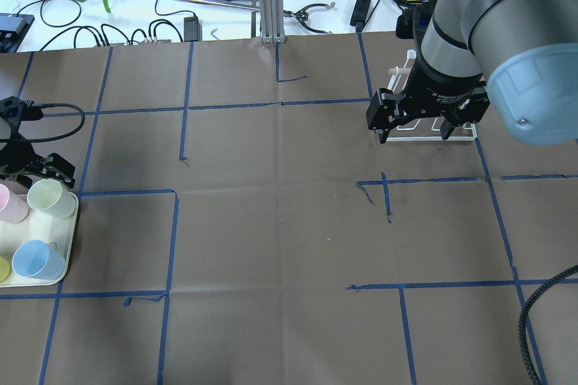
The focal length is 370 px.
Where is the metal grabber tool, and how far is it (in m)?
(302, 15), 1.206 m
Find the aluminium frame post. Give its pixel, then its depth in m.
(272, 31), 1.032 m
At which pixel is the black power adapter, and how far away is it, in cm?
(192, 25), 121.7 cm
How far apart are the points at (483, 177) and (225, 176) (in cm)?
60.5
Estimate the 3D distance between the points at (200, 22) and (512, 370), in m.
1.245
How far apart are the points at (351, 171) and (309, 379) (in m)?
0.460
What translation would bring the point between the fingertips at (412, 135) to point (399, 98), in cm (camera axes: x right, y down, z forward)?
-5.0, -3.3, -9.0
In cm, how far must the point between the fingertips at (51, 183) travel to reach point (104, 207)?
14.4
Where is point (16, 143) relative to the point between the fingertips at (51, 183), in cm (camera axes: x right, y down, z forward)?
2.4, -6.4, -13.8
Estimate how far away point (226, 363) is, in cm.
73.5
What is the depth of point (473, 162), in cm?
88.0
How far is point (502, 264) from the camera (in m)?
0.783
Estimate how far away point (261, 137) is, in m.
0.944
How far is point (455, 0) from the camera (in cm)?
32.7
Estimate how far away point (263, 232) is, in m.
0.838
